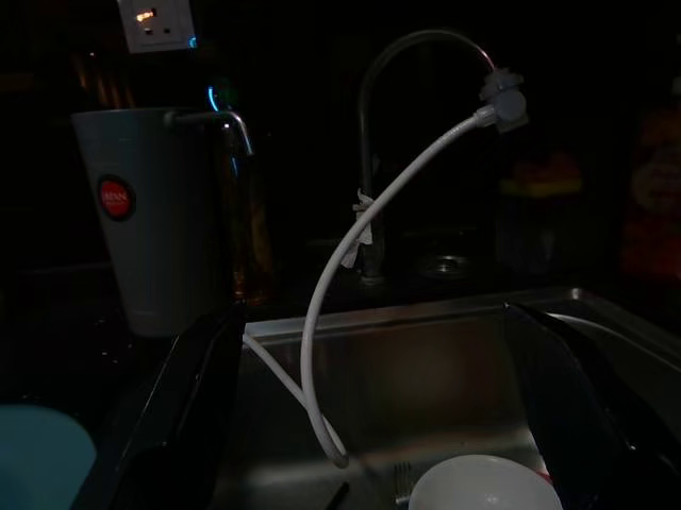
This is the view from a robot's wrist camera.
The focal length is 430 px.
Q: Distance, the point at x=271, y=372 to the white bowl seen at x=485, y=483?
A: ~26.8 cm
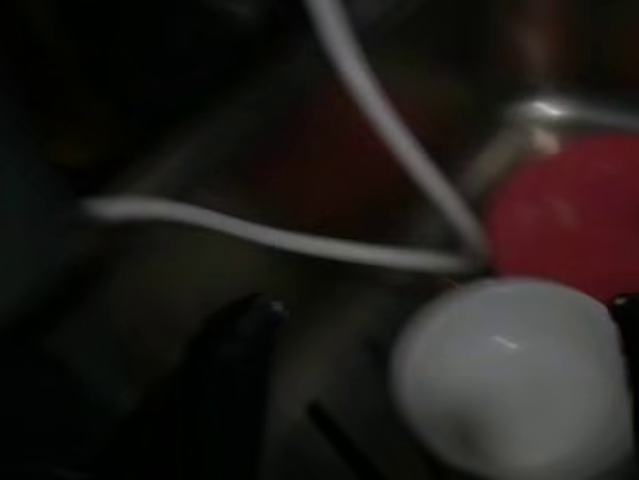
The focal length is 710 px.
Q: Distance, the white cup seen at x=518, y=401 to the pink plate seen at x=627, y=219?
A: ~19.4 cm
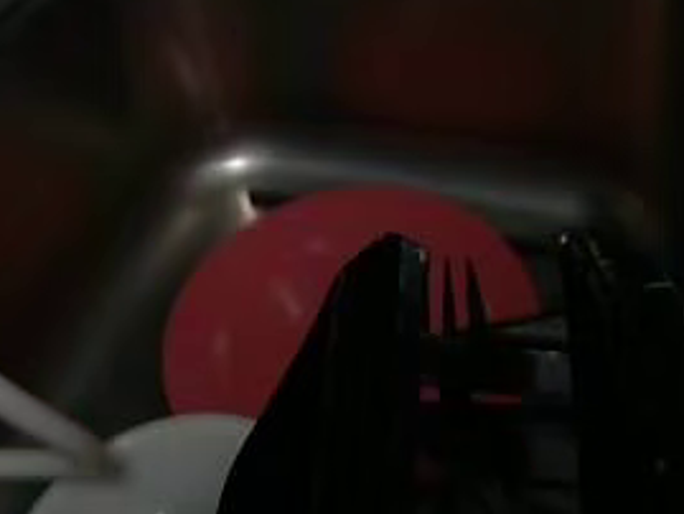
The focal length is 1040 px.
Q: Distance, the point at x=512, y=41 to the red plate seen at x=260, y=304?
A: ~20.5 cm
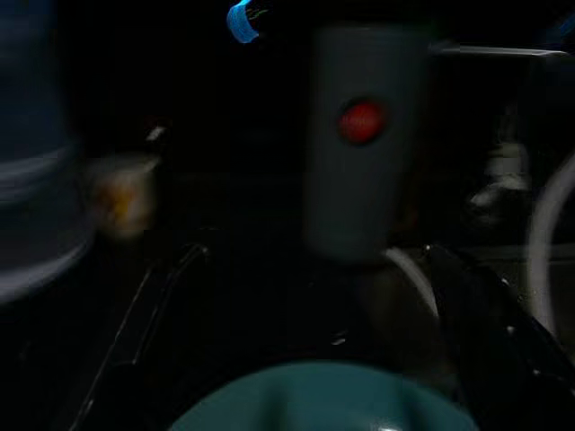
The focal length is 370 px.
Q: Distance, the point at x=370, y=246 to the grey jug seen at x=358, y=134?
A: ~13.4 cm
